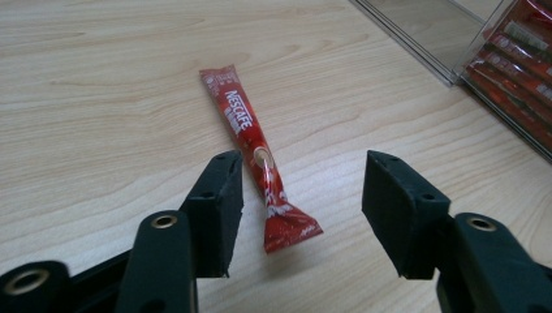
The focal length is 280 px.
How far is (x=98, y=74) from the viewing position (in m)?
0.196

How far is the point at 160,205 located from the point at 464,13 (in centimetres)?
42.4

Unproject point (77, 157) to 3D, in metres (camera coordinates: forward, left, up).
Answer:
(0.155, 0.109, 0.000)

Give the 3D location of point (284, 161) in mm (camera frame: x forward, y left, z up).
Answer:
(173, -5, -3)

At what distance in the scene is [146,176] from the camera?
0.503 feet

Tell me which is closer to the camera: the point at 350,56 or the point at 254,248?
the point at 254,248

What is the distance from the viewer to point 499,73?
222 mm

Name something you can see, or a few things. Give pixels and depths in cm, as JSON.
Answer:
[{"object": "red stick sachet", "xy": [257, 146], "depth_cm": 16.2}]

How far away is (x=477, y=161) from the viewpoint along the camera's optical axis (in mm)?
198

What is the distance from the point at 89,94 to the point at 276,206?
146mm

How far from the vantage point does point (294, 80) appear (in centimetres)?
22.4

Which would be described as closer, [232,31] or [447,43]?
[232,31]

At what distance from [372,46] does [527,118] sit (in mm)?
139

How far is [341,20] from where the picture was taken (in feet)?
0.984

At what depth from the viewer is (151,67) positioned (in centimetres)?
20.9

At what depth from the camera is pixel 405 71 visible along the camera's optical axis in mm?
256

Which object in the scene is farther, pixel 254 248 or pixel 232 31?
pixel 232 31

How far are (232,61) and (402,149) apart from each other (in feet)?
0.477
